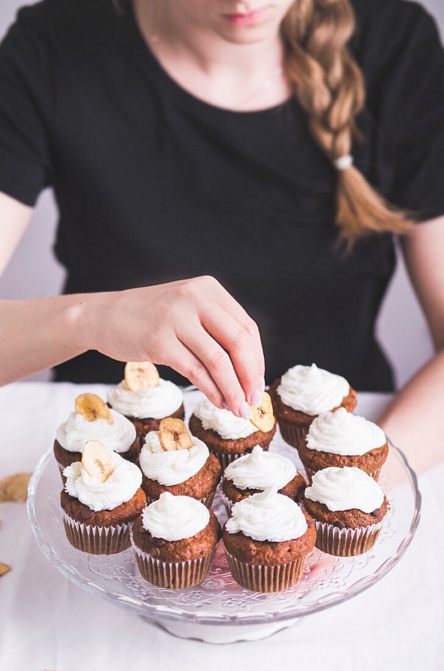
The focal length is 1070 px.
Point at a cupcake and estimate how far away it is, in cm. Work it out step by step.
Position in the image: (100, 501)
Opposite edges: (98, 552), (103, 445)
Size in pixels = sqrt((103 - 98)^2 + (552 - 445)^2) = 107 px
Real size ≈ 8.4 cm
Distance = focal length * real size / size in pixels = 1070 * 8.4 / 107 = 84.0 cm
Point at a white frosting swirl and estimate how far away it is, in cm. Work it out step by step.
Position in the image: (268, 517)
Opposite edges: (231, 515), (306, 520)
Size in pixels = sqrt((306 - 231)^2 + (520 - 515)^2) = 75 px
Real size ≈ 5.6 cm
Distance = focal length * real size / size in pixels = 1070 * 5.6 / 75 = 79.9 cm
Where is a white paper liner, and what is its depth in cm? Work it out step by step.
Position in the image: (172, 570)
Opposite edges: (137, 565), (208, 573)
Size in pixels = sqrt((208 - 137)^2 + (573 - 565)^2) = 71 px
Real size ≈ 5.3 cm
Distance = focal length * real size / size in pixels = 1070 * 5.3 / 71 = 79.9 cm
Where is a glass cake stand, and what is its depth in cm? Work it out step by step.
Position in the image: (221, 589)
Opposite edges: (57, 568), (401, 557)
Size in pixels = sqrt((401 - 57)^2 + (568 - 557)^2) = 344 px
Real size ≈ 25.8 cm
Distance = focal length * real size / size in pixels = 1070 * 25.8 / 344 = 80.2 cm
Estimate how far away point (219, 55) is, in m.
1.108
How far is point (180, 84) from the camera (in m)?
1.108
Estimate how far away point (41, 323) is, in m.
0.877
